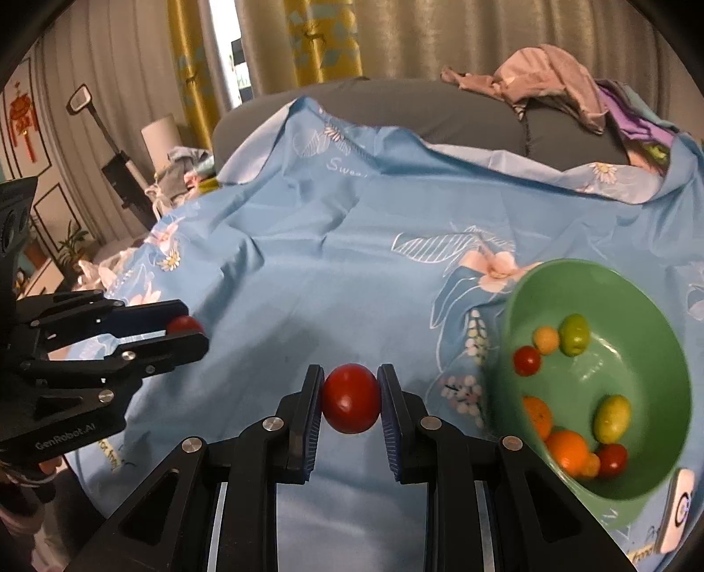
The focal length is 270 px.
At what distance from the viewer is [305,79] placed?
80.9 centimetres

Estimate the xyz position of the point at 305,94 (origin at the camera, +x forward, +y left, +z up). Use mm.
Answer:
(521, 108, 455)

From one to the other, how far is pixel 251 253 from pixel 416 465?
330 mm

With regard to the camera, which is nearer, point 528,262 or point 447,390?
point 447,390

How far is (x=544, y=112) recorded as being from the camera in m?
0.381

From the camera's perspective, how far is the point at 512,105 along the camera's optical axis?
15.96 inches

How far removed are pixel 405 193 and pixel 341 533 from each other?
18.28 inches

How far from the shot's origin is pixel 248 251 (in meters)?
0.339

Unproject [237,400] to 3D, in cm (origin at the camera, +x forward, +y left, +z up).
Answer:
(21.6, 10.4, -10.2)

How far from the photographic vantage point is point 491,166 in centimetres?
44.5

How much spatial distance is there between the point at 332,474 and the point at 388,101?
61.5cm

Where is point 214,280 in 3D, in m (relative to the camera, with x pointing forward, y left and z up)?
(0.297, 0.164, 0.008)

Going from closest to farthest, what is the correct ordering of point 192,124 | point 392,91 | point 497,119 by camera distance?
point 497,119, point 392,91, point 192,124

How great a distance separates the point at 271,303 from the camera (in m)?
0.300

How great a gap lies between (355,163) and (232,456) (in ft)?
1.860

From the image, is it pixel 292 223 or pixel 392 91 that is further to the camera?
pixel 392 91

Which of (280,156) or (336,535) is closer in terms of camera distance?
(336,535)

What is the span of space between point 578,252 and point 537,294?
0.636ft

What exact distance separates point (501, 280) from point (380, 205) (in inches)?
9.51

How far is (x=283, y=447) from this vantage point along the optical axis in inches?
2.76

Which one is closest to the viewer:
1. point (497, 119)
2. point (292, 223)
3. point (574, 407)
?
point (574, 407)

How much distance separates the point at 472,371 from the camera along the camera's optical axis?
176 millimetres

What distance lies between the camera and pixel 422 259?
0.296 meters
